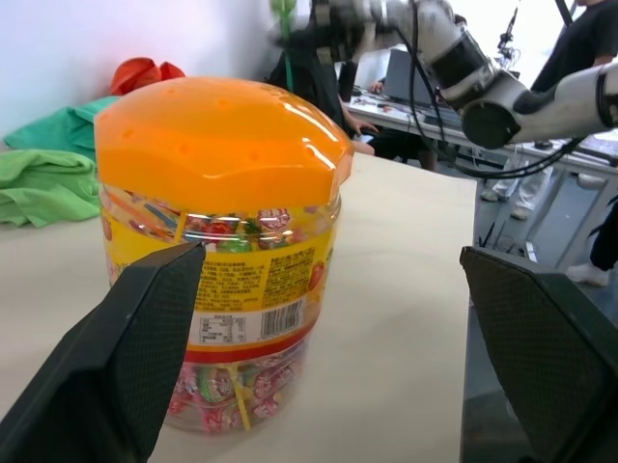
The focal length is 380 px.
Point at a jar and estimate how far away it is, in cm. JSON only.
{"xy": [222, 194], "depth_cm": 15.3}
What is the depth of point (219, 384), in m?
0.217
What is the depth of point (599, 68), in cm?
35.3
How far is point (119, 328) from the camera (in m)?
0.061
